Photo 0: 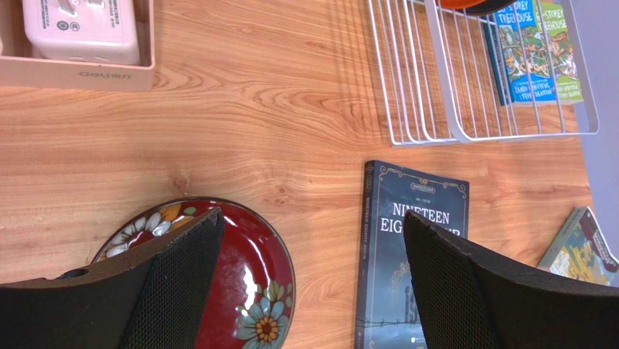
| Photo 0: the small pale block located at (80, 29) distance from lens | 0.19 meters |
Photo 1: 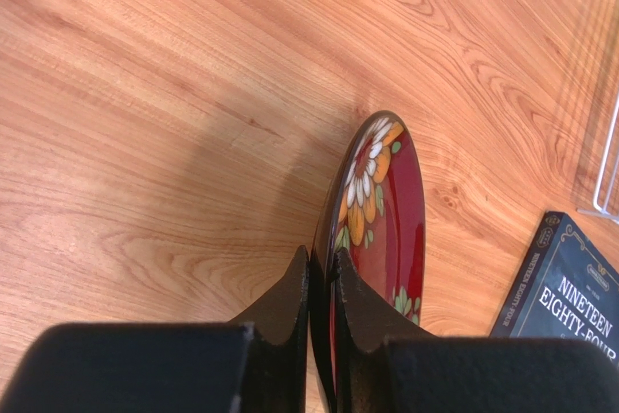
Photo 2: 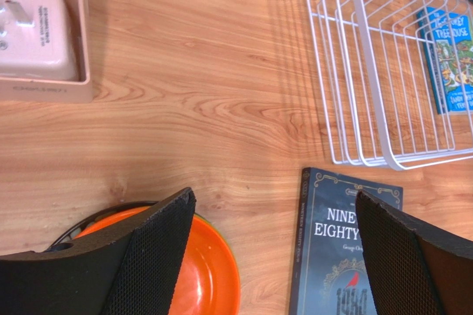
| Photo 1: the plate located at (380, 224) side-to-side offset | Right: 0.03 meters |
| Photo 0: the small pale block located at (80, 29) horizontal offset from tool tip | Left: 0.14 meters |
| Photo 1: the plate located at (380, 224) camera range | 0.18 meters |
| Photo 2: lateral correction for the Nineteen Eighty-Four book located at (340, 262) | Right |
